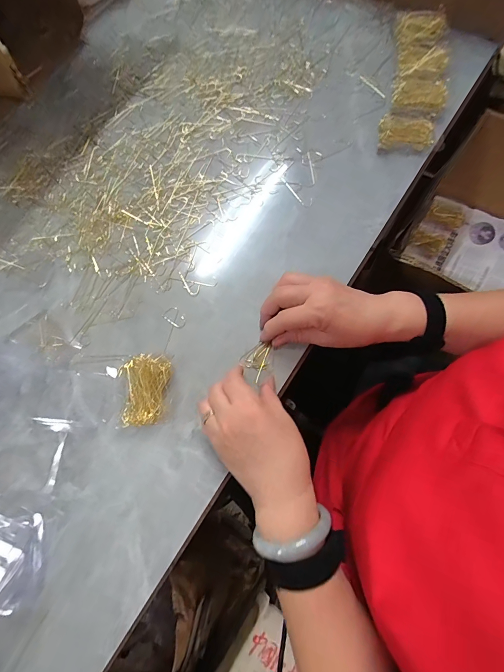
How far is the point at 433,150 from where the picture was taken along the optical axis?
1.425ft

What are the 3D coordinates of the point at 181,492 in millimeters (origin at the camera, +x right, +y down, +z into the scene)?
(-71, 158, 329)

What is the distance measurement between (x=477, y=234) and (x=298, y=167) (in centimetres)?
50.1

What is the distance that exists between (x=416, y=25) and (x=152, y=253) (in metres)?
0.53

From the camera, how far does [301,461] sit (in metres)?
0.28

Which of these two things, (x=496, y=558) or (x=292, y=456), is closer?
(x=496, y=558)

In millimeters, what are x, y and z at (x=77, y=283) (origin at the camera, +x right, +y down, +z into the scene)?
(-215, -65, 400)

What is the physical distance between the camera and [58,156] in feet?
1.52

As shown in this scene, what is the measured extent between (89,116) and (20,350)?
0.36 meters

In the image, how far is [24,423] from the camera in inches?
13.87

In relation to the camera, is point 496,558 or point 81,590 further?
point 81,590

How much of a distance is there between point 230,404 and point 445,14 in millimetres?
665

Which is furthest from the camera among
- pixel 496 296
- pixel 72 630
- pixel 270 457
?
pixel 496 296

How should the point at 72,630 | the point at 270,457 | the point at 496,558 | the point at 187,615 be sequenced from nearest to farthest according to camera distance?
the point at 496,558
the point at 270,457
the point at 72,630
the point at 187,615

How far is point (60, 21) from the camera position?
1.746ft

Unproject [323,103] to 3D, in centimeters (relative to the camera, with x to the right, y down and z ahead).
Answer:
(10.6, -34.4, 48.1)

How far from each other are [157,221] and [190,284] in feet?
0.34

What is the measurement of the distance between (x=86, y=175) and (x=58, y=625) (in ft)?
1.69

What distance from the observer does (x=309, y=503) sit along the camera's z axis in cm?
26.2

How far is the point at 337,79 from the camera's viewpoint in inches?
19.78

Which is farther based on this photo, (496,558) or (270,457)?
(270,457)

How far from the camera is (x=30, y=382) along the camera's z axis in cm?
36.5

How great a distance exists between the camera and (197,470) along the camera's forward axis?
332 mm
